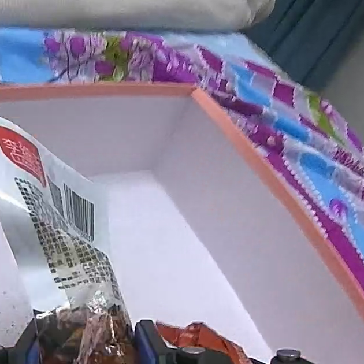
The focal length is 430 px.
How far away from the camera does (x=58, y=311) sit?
0.424ft

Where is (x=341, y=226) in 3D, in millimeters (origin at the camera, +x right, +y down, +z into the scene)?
(232, 58, 594)

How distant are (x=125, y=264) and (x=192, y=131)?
0.146 m

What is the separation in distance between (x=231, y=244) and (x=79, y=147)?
171 millimetres

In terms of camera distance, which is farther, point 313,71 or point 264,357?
point 313,71

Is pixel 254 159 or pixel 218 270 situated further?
pixel 218 270

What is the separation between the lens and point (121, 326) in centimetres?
14.0

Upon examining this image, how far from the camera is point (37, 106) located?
317 mm

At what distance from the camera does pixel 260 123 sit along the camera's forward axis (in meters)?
0.642

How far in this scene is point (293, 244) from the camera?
365mm

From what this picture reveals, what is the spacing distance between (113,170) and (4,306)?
7.57 inches

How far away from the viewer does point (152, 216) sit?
434mm

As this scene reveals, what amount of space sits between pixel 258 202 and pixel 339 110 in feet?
7.175

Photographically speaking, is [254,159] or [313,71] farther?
[313,71]

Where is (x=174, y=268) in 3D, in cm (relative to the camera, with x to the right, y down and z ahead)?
(-0.6, 8.1, 40.1)

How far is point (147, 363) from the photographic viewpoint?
0.114 meters

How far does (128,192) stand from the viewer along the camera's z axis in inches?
17.30
